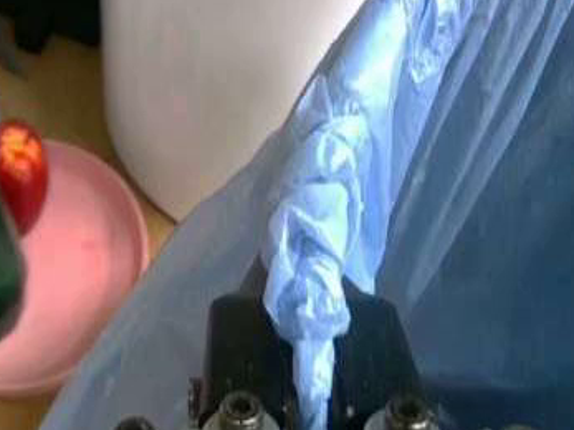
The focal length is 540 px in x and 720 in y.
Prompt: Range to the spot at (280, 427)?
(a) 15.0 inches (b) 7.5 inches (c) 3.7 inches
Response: c

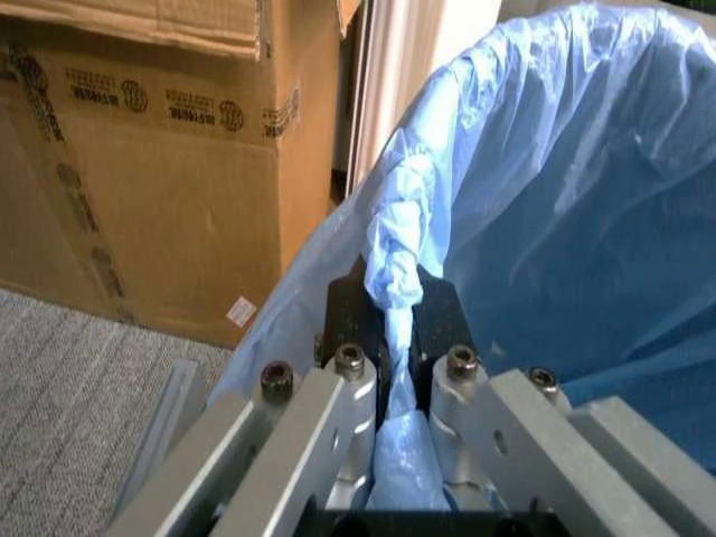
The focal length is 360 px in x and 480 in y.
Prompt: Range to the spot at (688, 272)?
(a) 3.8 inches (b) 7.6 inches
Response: b

